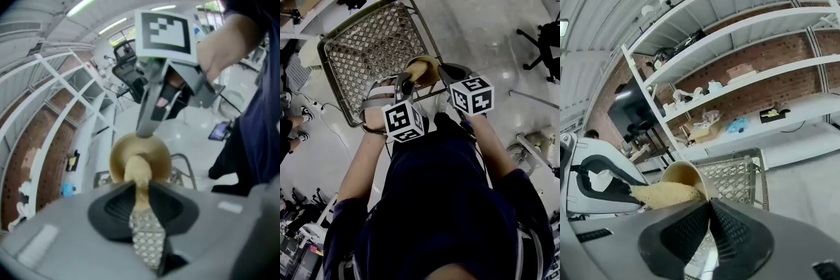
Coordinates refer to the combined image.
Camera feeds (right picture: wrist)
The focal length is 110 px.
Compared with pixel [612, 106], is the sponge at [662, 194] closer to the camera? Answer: yes
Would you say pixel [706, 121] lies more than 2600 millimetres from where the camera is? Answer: no
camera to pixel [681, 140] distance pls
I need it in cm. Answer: approximately 126.9 centimetres
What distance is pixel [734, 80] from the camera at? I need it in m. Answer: approximately 0.740 metres
